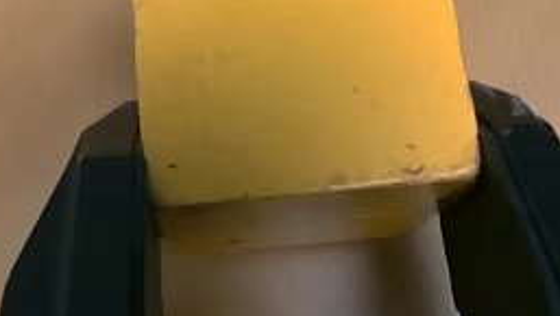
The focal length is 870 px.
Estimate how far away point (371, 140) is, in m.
0.10
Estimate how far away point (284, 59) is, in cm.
10.8
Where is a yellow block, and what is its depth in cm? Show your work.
Location: (306, 112)
Endpoints: (140, 83), (461, 50)
Span in the image = sqrt((461 - 140)**2 + (83 - 50)**2) = 323 px
Actual span ~ 4.0 cm
Depth = focal length * actual span / span in the image = 870 * 4.0 / 323 = 10.8 cm
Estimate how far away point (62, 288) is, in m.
0.09
